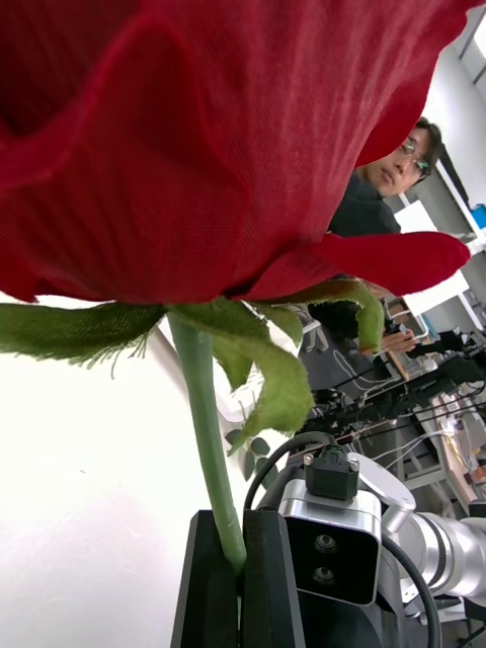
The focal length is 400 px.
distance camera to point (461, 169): 4.03 m
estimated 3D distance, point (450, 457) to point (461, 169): 3.02 m
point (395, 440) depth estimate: 3.71 m
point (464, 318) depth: 4.11 m
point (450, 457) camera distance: 2.50 m
